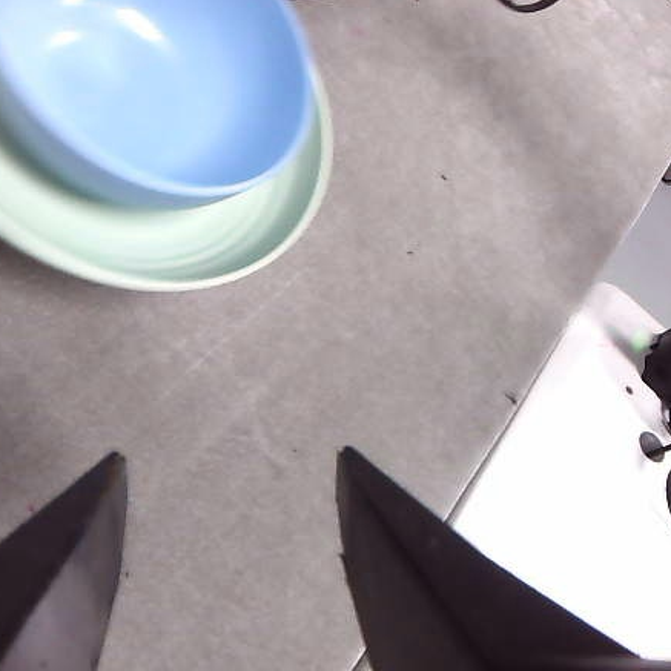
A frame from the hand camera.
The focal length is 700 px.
Could you tell me how far to the left or right the bowl at (138, 59) is from the fingers? (Unit: centimetres) Use signs: + is right.
-5.1
By how much should the gripper move forward to bring its tips level with the bowl at (138, 59)? (Unit: centimetres)
28.0
In the robot's wrist image, does the tool tip move up or down to aim at the bowl at (138, 59)?
up
